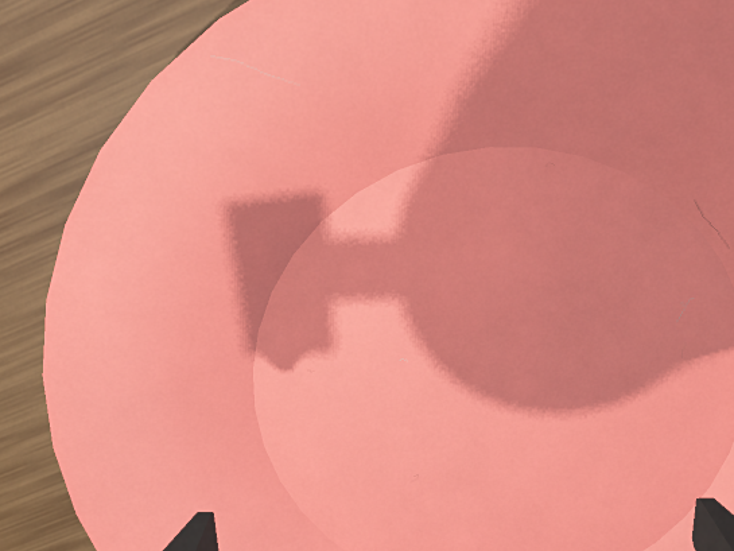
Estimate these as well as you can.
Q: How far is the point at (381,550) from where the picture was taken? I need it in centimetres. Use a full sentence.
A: The camera sees the point at (381,550) at a depth of 22.1 centimetres.
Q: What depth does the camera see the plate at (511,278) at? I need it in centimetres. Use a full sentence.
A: The depth of the plate at (511,278) is 19.2 centimetres.
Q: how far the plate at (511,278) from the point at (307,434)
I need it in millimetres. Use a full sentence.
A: Going straight from the plate at (511,278) to the point at (307,434) covers 72 millimetres.
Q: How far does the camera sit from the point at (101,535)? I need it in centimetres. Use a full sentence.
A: The distance from the camera to the point at (101,535) is 20.8 centimetres.
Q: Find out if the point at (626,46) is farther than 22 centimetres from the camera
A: No.
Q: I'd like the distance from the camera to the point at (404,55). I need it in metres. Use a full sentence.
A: From where the picture was taken, the point at (404,55) is about 0.168 metres away.
